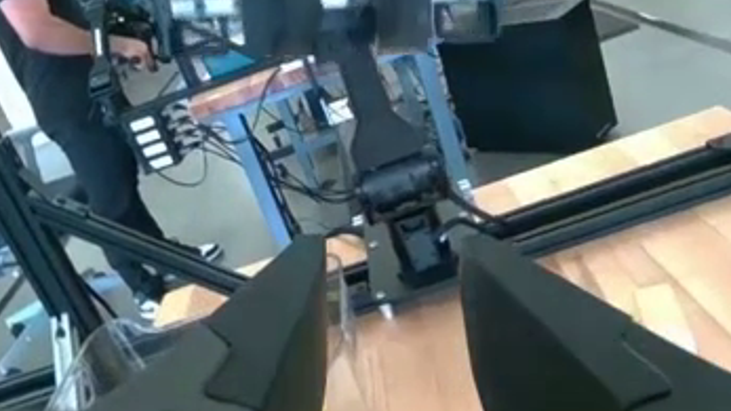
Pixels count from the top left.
I want to know how far the point at <15, 350> is from the camera. Report lengths in centimetres. Reply in plain English.
Answer:
258cm, roughly.
Let me check the distance from the point at <719, 87> to the point at <114, 382>. Report lengths in centimetres. Reply in plain English.
Answer:
About 274cm apart.
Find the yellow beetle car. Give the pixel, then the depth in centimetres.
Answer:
I can't tell, because I don't see any yellow beetle car.
